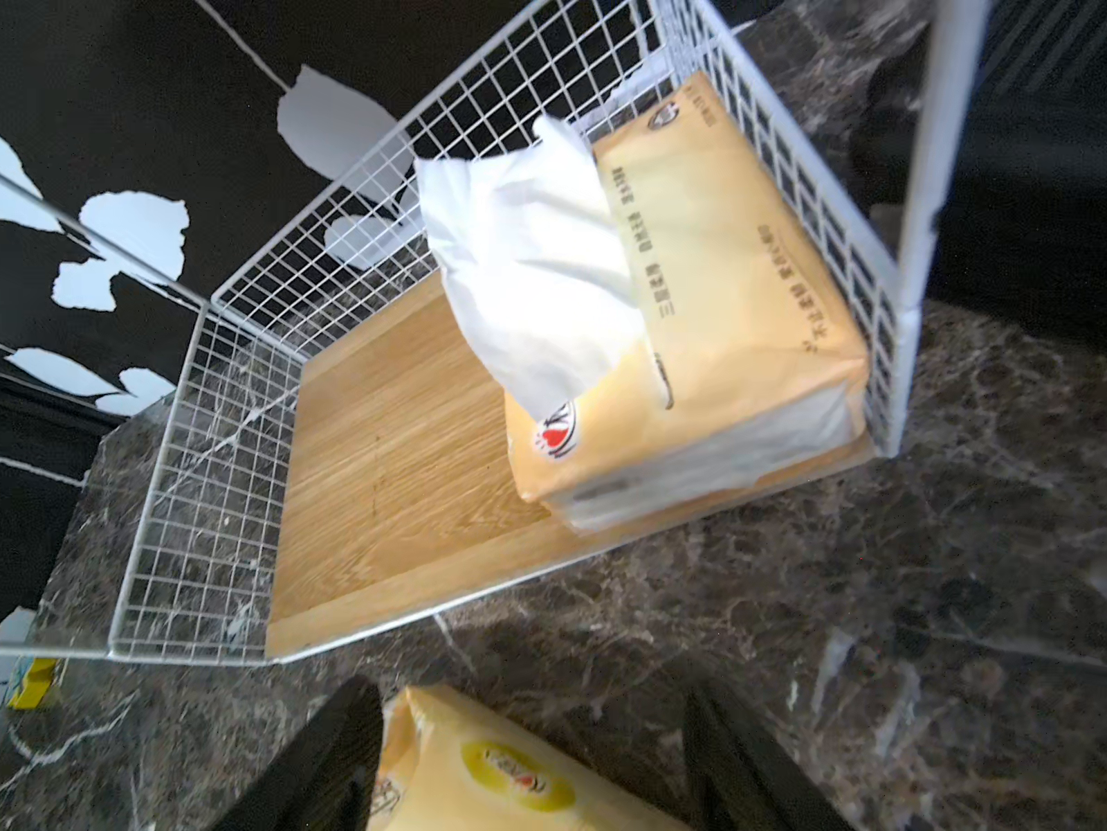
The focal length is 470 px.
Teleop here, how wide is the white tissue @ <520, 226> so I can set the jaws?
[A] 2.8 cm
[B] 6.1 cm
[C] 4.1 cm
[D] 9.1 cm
[B]
